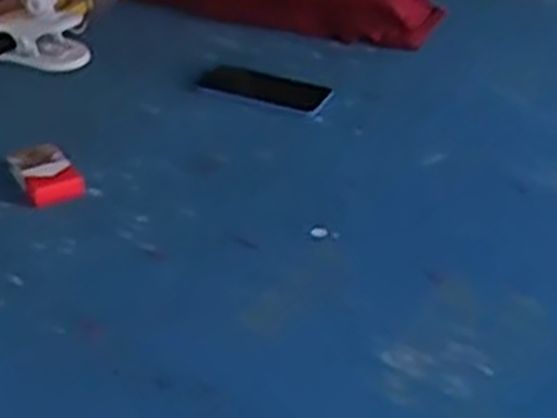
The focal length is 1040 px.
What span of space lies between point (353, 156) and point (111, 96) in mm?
344

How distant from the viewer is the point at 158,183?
3.868ft

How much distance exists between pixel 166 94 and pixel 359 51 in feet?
0.938

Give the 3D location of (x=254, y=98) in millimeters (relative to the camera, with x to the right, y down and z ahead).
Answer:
(-33, -149, 1396)

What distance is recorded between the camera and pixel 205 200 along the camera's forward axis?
114.4cm

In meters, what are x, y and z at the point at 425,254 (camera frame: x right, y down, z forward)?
(0.147, 0.045, 1.056)

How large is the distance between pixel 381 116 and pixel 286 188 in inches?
8.45

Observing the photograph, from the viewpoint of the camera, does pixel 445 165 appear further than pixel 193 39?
No

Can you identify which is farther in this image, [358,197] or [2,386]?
[358,197]

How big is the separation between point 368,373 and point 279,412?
3.77 inches

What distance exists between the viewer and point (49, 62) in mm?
1418

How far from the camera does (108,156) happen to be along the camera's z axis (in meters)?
1.225

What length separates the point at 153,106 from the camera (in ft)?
4.428

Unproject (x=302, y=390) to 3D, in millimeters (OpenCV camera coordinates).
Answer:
(21, 156, 897)

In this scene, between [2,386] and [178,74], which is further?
[178,74]

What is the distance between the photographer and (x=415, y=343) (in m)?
0.963

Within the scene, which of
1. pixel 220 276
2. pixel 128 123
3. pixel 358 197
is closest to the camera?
pixel 220 276

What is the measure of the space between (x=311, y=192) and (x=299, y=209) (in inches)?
1.42

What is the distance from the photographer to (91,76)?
55.22 inches

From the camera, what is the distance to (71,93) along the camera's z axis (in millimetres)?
1350

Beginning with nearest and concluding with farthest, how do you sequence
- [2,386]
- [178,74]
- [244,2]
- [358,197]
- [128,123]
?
[2,386] < [358,197] < [128,123] < [178,74] < [244,2]

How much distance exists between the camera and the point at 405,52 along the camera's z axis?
1457 millimetres

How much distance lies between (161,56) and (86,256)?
486 mm
